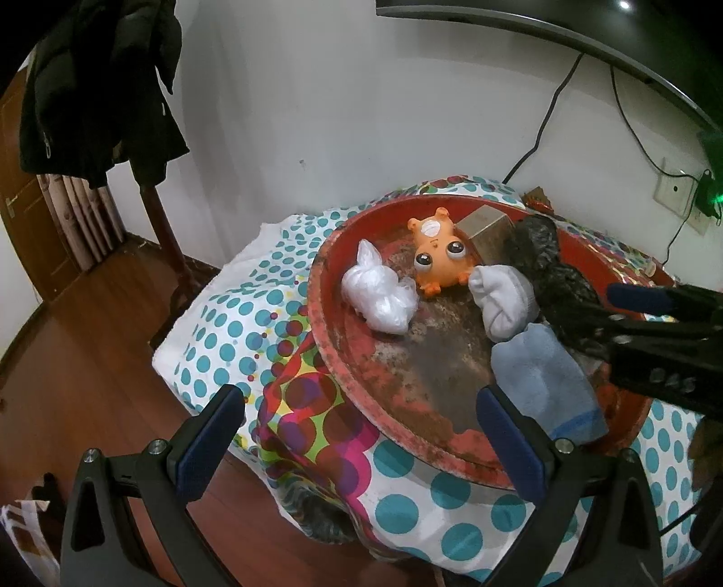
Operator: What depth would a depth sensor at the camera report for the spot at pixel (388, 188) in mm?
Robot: 545 mm
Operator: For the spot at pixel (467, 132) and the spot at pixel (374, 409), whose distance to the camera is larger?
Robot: the spot at pixel (467, 132)
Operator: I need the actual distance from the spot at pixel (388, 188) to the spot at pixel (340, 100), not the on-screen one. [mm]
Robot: 220 mm
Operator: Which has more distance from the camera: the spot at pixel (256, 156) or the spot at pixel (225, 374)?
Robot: the spot at pixel (256, 156)
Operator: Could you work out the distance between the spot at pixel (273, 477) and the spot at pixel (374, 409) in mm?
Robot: 152 mm
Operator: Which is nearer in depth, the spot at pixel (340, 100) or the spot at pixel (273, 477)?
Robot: the spot at pixel (273, 477)
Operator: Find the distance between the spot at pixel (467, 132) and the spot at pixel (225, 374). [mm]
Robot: 544 mm
